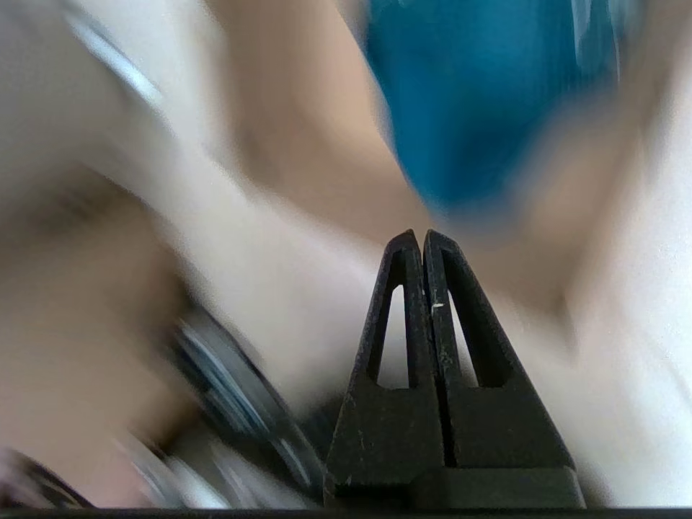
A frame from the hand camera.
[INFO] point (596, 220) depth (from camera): 0.319 m
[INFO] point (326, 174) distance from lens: 0.387 m
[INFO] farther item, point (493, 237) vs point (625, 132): Point (493, 237)
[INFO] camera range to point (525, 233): 0.348 m
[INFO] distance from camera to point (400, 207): 0.365 m
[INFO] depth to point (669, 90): 0.249 m
